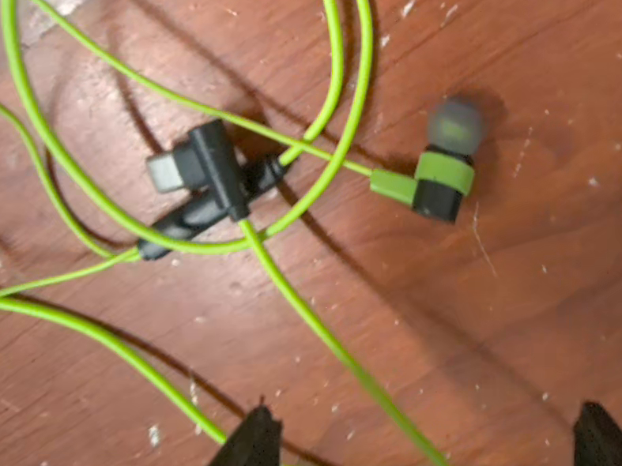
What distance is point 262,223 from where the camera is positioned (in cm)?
12.6

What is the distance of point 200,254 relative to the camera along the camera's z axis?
0.120m

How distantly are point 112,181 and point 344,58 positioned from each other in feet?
0.189

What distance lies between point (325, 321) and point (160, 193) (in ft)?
0.151

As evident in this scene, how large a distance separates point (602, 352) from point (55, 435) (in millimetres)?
138

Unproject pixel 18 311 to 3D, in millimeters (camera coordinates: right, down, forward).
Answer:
(-65, 15, 146)

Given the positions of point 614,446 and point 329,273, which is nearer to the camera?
point 614,446

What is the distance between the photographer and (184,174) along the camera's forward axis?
11.4 cm

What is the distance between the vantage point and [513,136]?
0.107 m

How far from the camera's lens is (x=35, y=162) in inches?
5.00

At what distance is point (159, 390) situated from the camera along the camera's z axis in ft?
0.491

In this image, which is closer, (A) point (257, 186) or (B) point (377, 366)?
(A) point (257, 186)

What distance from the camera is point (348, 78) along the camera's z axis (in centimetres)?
10.8

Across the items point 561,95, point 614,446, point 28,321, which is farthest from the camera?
point 28,321

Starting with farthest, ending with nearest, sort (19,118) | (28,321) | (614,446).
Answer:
(28,321) > (19,118) > (614,446)

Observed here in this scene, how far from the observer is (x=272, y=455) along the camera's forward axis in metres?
0.088

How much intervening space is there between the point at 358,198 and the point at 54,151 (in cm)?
6.0

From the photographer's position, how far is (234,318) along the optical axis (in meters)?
0.138

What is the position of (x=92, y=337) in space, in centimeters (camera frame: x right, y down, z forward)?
(-4.8, 2.1, 14.4)

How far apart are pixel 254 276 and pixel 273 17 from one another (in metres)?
0.055

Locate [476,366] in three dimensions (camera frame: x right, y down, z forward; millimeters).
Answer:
(41, 30, 132)

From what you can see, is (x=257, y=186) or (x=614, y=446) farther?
(x=257, y=186)

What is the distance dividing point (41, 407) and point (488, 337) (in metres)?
0.111
